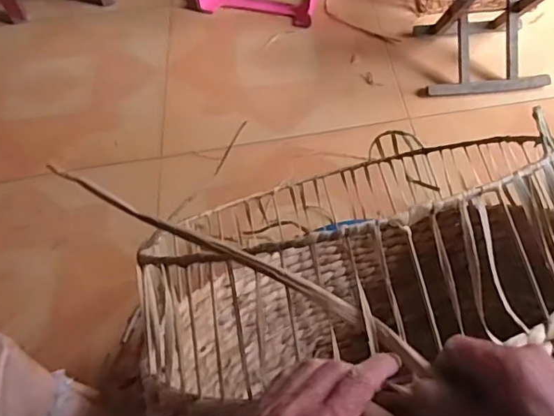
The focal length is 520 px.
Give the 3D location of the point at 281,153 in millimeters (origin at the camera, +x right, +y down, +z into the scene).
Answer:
(16, -128, 1205)

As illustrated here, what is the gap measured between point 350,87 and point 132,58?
61.2cm

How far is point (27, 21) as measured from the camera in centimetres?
157.7

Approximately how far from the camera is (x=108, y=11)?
1581 mm

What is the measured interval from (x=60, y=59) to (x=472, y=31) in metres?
1.129

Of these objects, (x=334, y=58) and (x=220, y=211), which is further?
(x=334, y=58)

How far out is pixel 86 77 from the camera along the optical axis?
1452mm

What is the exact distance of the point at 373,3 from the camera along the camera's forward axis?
4.649 feet

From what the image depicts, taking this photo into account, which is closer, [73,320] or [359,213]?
[359,213]

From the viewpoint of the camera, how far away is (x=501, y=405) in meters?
0.321

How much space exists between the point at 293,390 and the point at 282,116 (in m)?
0.937

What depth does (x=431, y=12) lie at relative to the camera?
1.403m

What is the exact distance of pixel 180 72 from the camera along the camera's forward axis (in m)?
1.427

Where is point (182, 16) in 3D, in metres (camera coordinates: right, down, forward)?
(-0.265, -0.558, 1.532)

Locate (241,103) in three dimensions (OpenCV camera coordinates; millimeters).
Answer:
(-82, -262, 1314)

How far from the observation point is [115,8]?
1584 millimetres

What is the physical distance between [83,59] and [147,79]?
20.3cm

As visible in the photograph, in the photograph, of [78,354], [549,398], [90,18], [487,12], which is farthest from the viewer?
[90,18]

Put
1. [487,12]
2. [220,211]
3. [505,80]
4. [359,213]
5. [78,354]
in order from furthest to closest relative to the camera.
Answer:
1. [487,12]
2. [505,80]
3. [78,354]
4. [359,213]
5. [220,211]

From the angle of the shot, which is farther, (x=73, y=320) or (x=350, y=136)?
(x=350, y=136)

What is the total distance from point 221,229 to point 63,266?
486 millimetres

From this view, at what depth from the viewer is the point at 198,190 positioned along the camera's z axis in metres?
1.191

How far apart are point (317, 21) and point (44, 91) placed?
728mm
